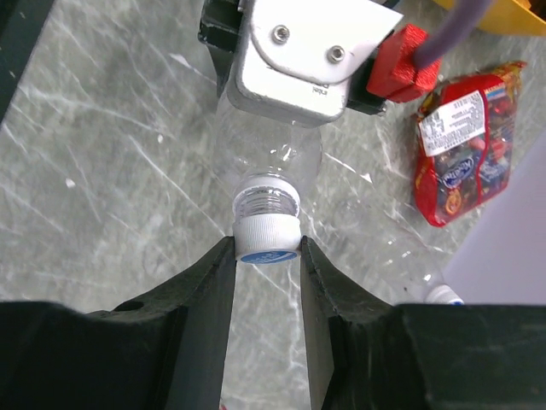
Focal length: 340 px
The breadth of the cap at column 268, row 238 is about 2.7 cm.
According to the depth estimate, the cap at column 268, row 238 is 13.4 cm from the camera.
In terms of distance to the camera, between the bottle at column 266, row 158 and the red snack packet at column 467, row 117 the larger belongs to the red snack packet.
